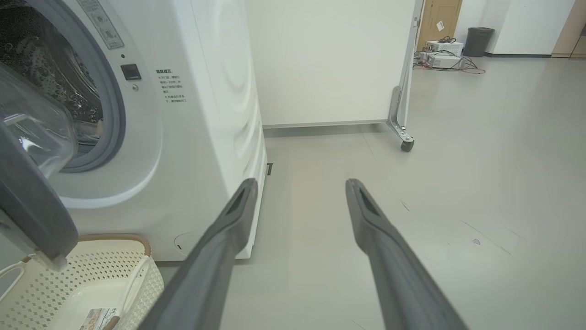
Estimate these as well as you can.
The surface at (x=474, y=82) and the surface at (x=356, y=94): which of them is farther from the lens? Answer in a sentence.
Answer: Given the surface at (x=474, y=82) and the surface at (x=356, y=94), the farther one from the lens is the surface at (x=474, y=82).
Between the white rolling partition at pixel (x=403, y=133) and the surface at (x=356, y=94), how far is it? Answer in a sentence.
Answer: The actual distance between the surface at (x=356, y=94) and the white rolling partition at pixel (x=403, y=133) is close to 271 mm.
How far away from the viewer does the surface at (x=458, y=185) sit? Answer in a sentence.
Answer: By my estimate, the surface at (x=458, y=185) is 782 mm from the camera.
how far is it the surface at (x=343, y=110) to the surface at (x=359, y=113)
Answer in a sentence.
Answer: The direct distance between the surface at (x=343, y=110) and the surface at (x=359, y=113) works out to 80 mm.
The white rolling partition at pixel (x=403, y=133) is how far from the camera? Answer in a sentence.
Answer: The depth of the white rolling partition at pixel (x=403, y=133) is 991 mm.
